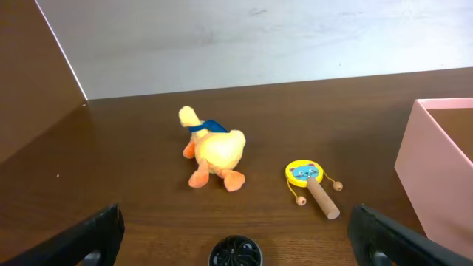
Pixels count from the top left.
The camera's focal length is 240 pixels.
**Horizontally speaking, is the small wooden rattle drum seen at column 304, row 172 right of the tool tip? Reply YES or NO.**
YES

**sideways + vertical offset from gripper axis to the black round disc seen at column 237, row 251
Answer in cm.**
right 0.1 centimeters, down 13.5 centimeters

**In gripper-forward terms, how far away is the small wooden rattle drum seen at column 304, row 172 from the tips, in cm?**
about 19.9 centimeters

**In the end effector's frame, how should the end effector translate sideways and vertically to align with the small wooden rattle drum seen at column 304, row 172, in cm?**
right 9.2 centimeters, down 11.9 centimeters

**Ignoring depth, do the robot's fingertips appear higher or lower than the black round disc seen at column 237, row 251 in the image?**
higher

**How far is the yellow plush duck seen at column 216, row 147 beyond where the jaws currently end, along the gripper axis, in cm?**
about 22.2 centimeters

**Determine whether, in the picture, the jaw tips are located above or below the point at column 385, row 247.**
above

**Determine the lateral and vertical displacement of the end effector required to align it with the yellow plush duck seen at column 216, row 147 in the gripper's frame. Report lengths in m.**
left 0.030 meters, down 0.093 meters

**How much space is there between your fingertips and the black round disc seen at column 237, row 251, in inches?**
about 6.4 inches

